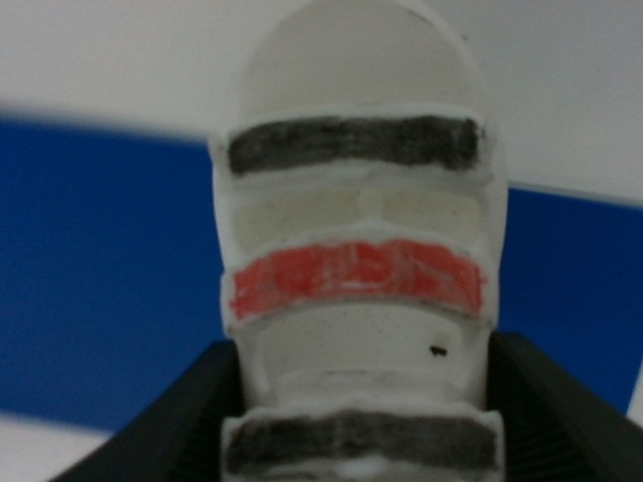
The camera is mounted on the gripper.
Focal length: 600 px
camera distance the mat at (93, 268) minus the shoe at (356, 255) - 9.9 centimetres
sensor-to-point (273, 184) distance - 9.7 centimetres
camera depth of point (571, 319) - 18.2 centimetres
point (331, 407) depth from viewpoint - 8.4 centimetres
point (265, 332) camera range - 9.7 centimetres
